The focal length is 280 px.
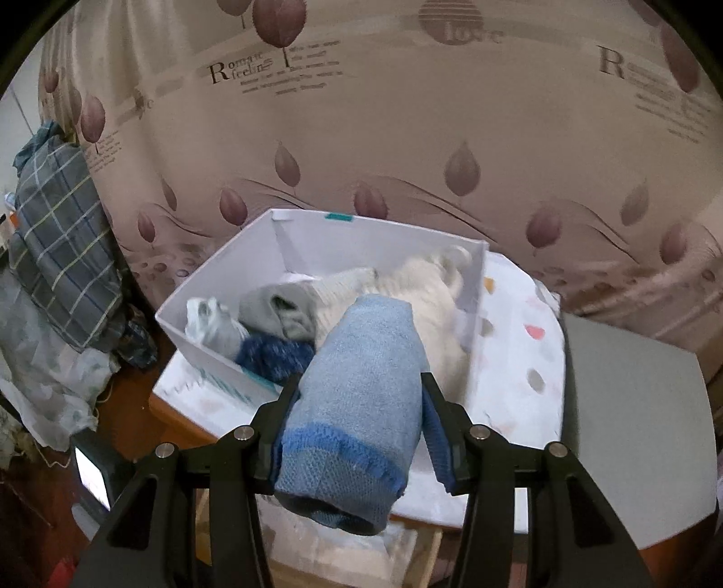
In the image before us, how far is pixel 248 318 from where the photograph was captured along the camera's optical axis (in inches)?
10.70

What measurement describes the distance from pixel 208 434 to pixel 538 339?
426 mm

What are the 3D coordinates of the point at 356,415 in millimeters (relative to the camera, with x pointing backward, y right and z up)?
(-78, -1, -32)

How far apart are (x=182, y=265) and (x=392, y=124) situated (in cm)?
58.1

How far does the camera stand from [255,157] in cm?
42.2

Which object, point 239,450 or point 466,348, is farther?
point 466,348

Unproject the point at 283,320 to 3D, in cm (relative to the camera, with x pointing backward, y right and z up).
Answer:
(-26.2, -7.5, -1.2)

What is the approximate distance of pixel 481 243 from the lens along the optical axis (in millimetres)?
283

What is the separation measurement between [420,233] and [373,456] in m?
0.28

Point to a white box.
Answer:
(180, 326)

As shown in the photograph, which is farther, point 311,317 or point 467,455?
point 311,317

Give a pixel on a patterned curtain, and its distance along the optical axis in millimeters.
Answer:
(361, 135), 353 millimeters

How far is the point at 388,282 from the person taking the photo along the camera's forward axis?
0.707 ft

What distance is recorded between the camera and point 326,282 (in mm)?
337

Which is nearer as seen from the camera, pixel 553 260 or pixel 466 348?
pixel 466 348

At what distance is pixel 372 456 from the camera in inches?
2.74

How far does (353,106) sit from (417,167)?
13.0cm

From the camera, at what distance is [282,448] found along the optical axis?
0.07 metres

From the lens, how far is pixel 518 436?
0.765ft
